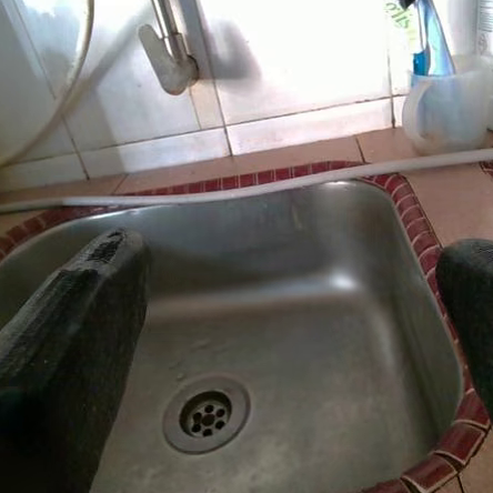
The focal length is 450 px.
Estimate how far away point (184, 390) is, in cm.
44.9
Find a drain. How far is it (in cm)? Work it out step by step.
Location: (207, 414)
Edge pixels: (166, 434), (246, 394)
Size in pixels = √((246 - 166)² + (434 - 394)²) = 89 px
True size ≈ 8.2 cm
Distance from the camera = focal length · true size / size in pixels = 450 · 8.2 / 89 = 41.5 cm
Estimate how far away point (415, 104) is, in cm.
39.2
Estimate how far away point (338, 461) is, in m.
0.358
